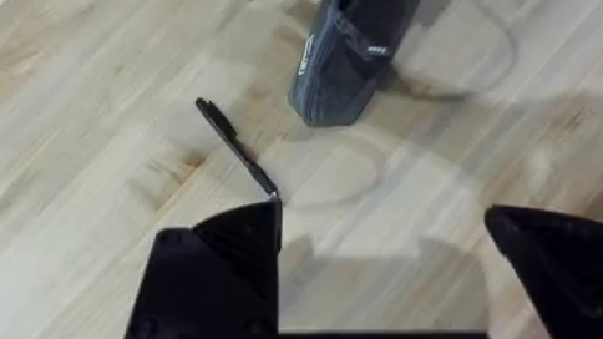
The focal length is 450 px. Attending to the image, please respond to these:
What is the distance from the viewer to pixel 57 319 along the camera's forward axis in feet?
1.40

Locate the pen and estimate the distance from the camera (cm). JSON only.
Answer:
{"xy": [238, 148], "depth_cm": 45.2}

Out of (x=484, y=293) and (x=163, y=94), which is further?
(x=163, y=94)

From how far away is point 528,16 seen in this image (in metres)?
0.47

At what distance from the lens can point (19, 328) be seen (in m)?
0.42

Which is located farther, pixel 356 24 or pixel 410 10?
pixel 410 10

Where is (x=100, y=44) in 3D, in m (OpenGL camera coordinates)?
(-0.220, 0.137, -0.488)

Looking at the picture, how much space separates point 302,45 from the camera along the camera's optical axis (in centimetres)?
47.5

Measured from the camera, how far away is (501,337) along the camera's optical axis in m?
0.41

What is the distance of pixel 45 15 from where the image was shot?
0.50 m

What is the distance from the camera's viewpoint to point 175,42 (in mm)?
484

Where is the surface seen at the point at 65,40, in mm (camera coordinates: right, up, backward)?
(-261, 142, -492)

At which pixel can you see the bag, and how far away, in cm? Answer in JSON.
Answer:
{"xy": [348, 56], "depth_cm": 39.7}

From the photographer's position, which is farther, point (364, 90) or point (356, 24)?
point (364, 90)

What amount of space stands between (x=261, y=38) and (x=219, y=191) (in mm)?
168

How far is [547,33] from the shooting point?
465mm

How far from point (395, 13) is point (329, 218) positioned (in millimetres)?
200

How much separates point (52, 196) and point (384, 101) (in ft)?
1.15

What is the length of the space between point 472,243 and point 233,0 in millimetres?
348
